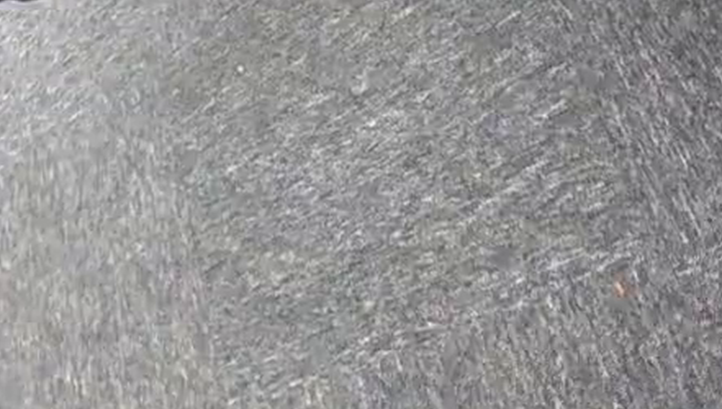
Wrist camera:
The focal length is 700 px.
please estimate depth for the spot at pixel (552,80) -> 57.8 centimeters
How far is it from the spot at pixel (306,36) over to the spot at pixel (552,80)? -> 28.3 centimeters
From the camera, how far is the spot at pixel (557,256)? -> 55.5 centimeters
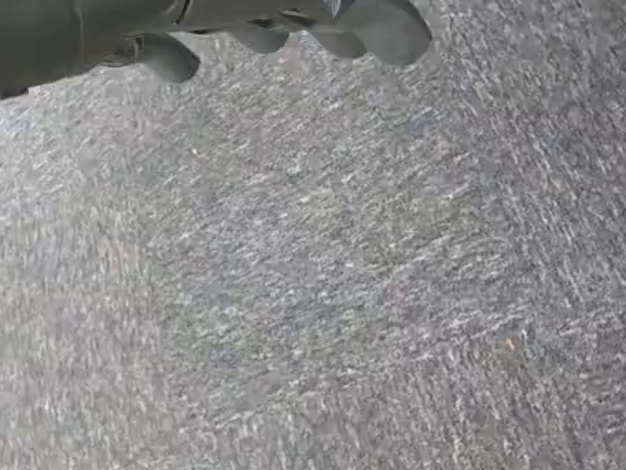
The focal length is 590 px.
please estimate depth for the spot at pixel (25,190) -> 100.8 centimeters
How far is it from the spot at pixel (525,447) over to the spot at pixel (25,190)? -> 89.2 centimeters
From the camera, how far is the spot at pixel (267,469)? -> 63.3 centimeters
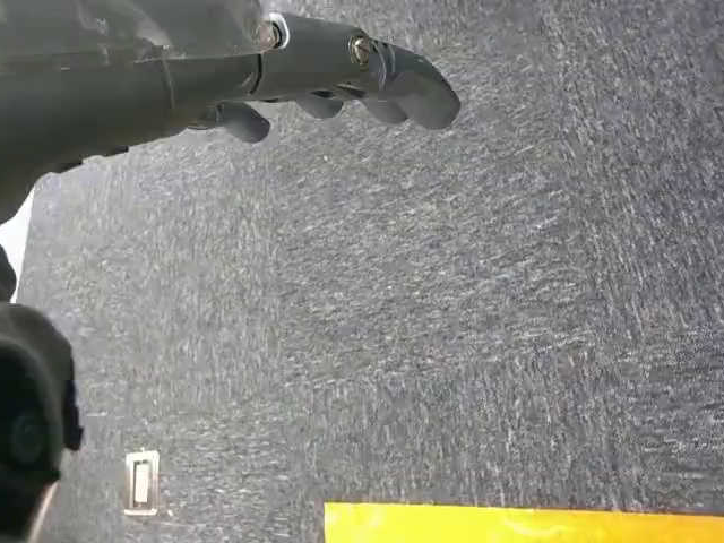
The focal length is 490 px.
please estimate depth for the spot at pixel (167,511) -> 83.8 centimeters
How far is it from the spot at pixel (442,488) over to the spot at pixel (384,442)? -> 9.2 centimeters
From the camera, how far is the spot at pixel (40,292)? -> 142.1 centimeters
